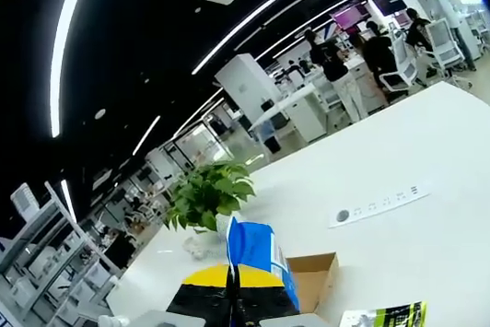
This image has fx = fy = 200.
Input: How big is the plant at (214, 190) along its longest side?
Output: 32.7cm.
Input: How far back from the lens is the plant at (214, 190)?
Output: 69.8cm.
